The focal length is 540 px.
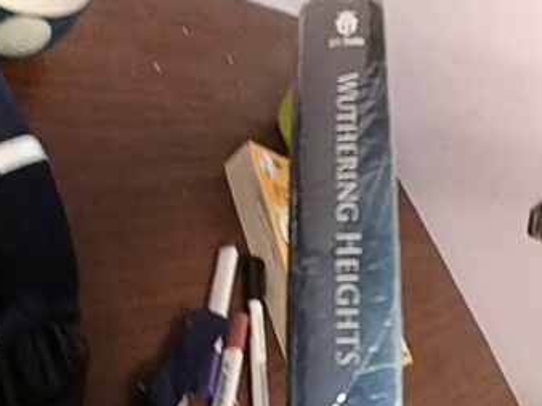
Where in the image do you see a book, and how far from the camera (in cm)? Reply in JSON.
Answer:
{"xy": [348, 249], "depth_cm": 8.7}

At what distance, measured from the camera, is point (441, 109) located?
0.709 m

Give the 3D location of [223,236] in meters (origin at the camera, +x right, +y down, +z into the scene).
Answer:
(-0.036, 0.026, 0.414)

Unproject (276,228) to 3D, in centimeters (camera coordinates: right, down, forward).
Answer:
(0.4, 2.0, 41.4)

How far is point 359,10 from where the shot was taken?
10.6cm

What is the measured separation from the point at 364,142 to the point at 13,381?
184mm

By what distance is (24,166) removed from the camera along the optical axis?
23.1 cm

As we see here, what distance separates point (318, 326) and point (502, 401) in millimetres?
575

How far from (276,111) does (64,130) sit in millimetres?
259

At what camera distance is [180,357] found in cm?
31.4

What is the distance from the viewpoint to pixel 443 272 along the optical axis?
62.6 cm

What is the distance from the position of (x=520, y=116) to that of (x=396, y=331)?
2.096 ft

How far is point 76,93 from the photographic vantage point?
0.393m

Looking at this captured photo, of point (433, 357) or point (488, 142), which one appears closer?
point (433, 357)

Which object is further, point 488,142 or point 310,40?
point 488,142

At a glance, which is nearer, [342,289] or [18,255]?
[342,289]

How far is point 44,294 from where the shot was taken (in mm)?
224

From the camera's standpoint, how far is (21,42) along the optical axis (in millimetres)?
328
